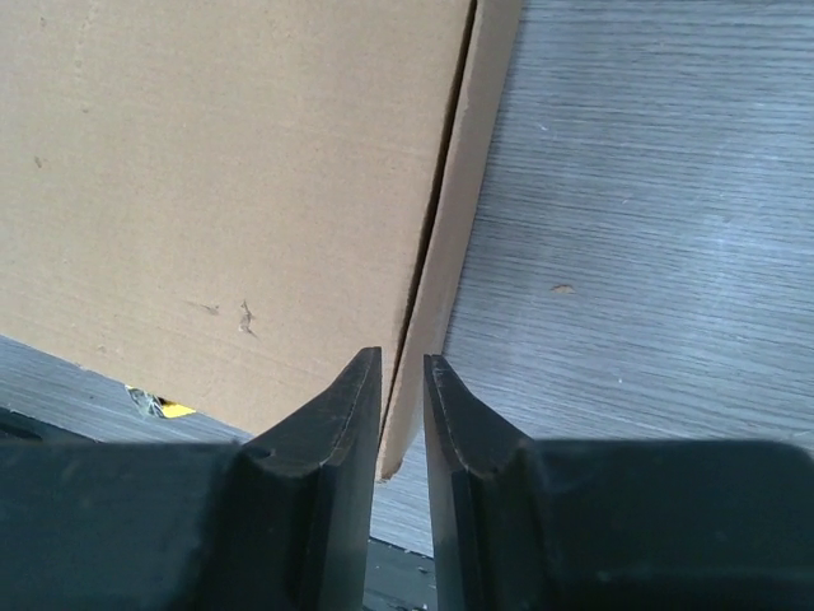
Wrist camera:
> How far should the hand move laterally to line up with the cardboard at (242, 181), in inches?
2.2 inches left or so.
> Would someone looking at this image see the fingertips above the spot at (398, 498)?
Yes.
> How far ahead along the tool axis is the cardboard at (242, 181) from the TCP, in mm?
61 millimetres in the pointing direction.
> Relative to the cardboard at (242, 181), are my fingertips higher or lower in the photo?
In the photo, the fingertips appear lower than the cardboard at (242, 181).
